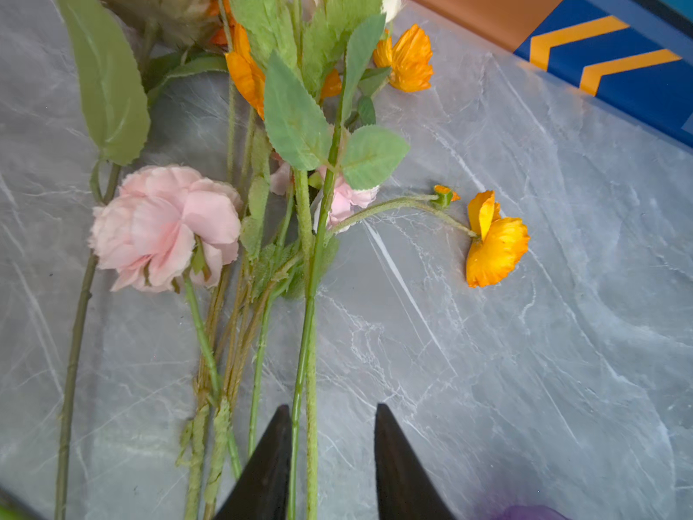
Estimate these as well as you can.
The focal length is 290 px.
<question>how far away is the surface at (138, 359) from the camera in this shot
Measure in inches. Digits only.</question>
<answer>6.6</answer>
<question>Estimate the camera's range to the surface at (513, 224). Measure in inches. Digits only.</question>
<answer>9.4</answer>
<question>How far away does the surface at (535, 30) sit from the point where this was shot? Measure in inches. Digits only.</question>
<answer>13.6</answer>
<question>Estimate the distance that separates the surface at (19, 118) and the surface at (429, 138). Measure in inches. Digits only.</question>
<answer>11.8</answer>
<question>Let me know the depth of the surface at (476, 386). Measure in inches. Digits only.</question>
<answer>9.3</answer>
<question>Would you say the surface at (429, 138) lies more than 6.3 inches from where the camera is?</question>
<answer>Yes.</answer>
